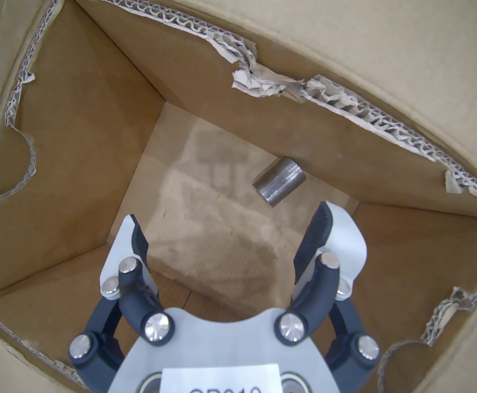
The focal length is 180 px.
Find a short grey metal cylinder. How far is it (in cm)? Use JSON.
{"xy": [278, 181], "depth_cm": 20.4}
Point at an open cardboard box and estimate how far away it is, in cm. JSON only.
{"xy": [85, 160], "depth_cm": 16.2}
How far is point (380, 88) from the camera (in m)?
0.071
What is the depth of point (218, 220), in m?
0.244
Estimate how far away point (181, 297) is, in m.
0.235
